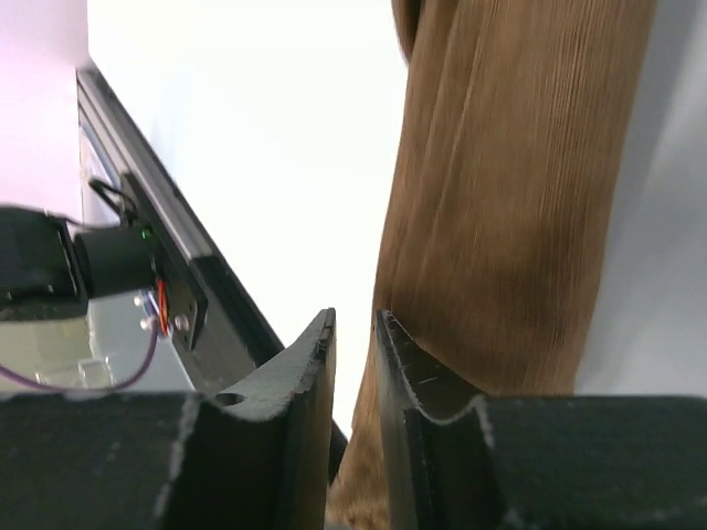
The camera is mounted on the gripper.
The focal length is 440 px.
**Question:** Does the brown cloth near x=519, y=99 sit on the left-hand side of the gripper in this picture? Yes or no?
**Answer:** no

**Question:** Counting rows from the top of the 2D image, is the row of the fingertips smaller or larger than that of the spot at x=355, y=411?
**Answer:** The row number is smaller for the fingertips.

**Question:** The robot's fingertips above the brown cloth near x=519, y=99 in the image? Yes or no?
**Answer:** No.

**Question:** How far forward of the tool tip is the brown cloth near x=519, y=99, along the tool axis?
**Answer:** 0.020 meters or so.

